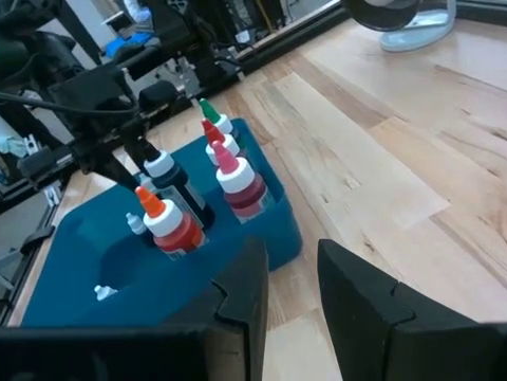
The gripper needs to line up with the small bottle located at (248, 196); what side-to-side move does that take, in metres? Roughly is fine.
0.02 m to the left to line up with the small bottle located at (248, 196).
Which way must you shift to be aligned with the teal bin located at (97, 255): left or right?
That's left.
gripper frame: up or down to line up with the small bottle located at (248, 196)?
In gripper coordinates, pointing straight at the small bottle located at (248, 196) requires the gripper to move down.
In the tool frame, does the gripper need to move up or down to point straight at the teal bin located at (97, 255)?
In the gripper frame, the vertical direction toward the teal bin located at (97, 255) is down.
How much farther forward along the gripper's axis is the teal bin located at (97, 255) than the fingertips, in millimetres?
About 268 mm, forward only.
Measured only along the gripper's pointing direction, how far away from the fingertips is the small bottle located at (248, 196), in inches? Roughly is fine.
Approximately 6 in.
